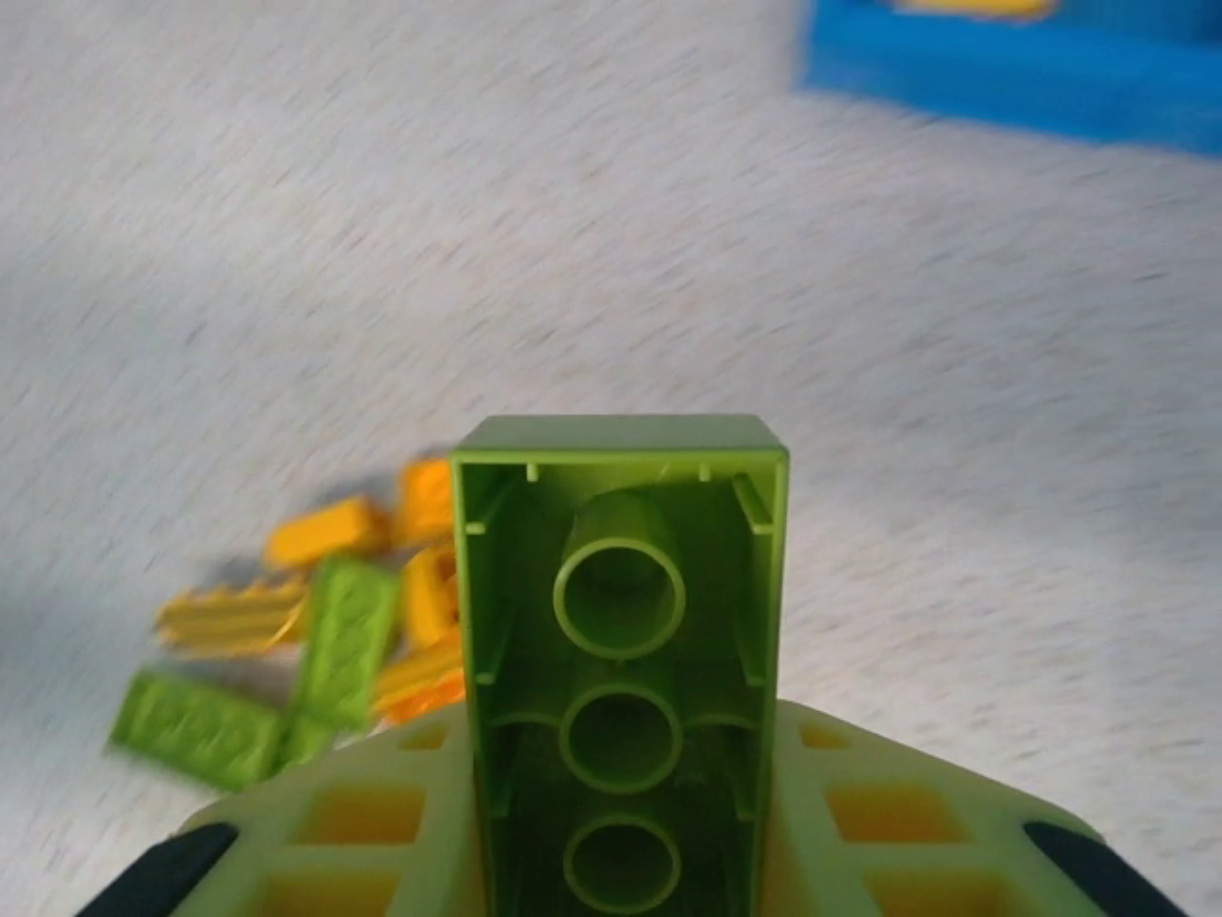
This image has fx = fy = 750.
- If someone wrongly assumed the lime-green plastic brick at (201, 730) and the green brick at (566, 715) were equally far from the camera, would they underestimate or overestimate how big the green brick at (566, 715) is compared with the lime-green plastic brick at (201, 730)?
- overestimate
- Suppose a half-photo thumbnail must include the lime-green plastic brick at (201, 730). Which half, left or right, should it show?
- left
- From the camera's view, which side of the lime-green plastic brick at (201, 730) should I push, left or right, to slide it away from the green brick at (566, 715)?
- right
